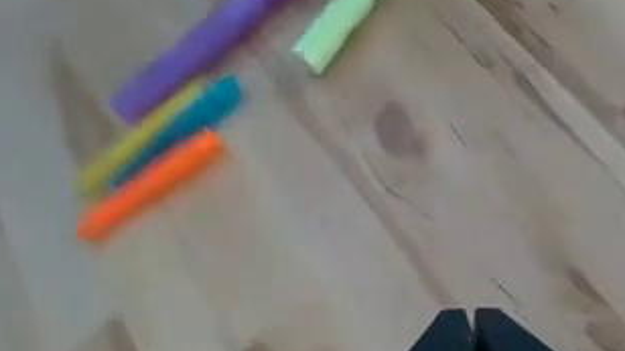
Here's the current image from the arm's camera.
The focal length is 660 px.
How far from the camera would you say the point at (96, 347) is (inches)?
12.7 inches.
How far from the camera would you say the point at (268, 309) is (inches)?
11.2 inches.
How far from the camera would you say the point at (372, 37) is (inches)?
12.4 inches.
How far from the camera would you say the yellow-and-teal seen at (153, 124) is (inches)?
13.8 inches.
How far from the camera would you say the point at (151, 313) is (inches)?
12.4 inches.
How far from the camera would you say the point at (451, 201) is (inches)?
10.4 inches.
